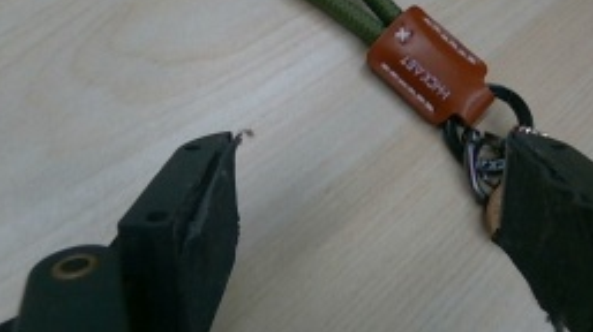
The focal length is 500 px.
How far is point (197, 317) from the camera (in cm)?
7.3
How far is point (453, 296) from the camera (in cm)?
14.2
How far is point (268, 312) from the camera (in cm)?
13.0
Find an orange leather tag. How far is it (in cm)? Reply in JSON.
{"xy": [425, 68], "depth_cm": 15.0}
